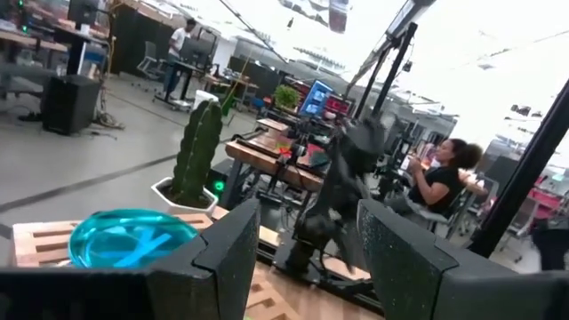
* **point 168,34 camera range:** 18 feet
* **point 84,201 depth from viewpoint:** 7 feet
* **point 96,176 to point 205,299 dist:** 10 feet
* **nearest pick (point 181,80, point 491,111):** Point 491,111
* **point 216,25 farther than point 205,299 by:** 18 feet
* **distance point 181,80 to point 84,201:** 13 feet
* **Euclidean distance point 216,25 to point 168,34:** 3 feet
